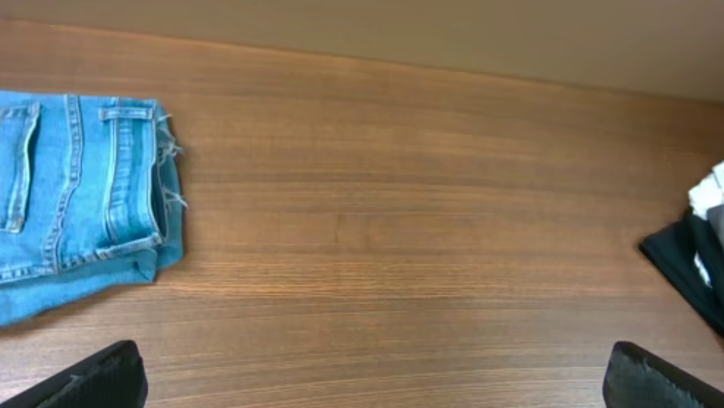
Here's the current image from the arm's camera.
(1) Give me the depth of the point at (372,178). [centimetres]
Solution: 58.1 cm
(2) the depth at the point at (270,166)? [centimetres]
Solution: 55.9 cm
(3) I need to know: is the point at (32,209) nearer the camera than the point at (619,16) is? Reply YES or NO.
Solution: YES
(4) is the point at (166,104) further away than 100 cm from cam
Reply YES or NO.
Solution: NO
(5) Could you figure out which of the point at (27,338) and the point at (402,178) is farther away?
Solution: the point at (402,178)
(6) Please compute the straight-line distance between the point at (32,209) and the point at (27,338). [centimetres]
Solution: 11.0 cm
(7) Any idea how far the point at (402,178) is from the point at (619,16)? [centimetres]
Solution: 41.1 cm
